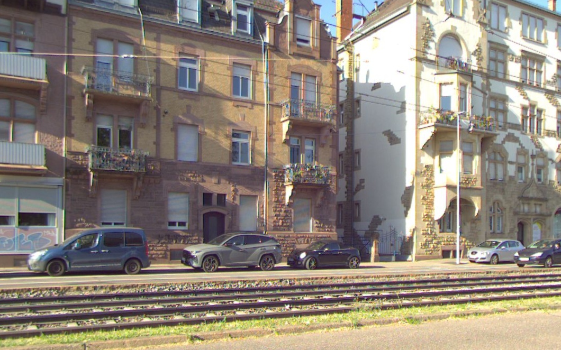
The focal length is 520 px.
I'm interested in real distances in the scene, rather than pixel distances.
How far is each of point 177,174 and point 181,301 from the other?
611 inches

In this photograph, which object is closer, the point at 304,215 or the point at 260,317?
the point at 260,317

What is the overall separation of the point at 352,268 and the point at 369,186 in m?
16.7

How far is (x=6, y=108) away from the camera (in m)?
23.6

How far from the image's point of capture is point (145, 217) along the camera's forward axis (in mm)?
25670

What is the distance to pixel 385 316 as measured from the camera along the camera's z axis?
311 inches

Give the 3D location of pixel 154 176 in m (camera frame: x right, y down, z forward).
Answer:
(-6.17, 0.10, 25.92)

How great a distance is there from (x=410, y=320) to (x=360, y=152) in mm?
31119

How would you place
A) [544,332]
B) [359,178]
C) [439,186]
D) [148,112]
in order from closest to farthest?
1. [544,332]
2. [148,112]
3. [439,186]
4. [359,178]

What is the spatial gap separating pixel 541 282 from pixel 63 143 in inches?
800

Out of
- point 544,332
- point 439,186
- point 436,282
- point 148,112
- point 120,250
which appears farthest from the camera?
point 439,186

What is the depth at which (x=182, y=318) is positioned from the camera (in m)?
8.81

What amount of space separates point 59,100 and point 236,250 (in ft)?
34.0

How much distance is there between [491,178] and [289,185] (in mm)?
17097

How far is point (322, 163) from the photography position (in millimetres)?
29355

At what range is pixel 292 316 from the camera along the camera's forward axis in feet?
26.4

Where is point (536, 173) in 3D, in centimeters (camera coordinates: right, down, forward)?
(2012, -13, 4035)

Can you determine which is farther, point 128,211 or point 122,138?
point 122,138

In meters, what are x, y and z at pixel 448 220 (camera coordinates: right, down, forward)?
(11.53, 3.03, 35.15)

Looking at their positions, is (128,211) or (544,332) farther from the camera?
(128,211)

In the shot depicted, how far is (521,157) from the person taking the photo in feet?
129

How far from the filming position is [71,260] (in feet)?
63.9

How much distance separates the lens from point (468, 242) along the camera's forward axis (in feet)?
116
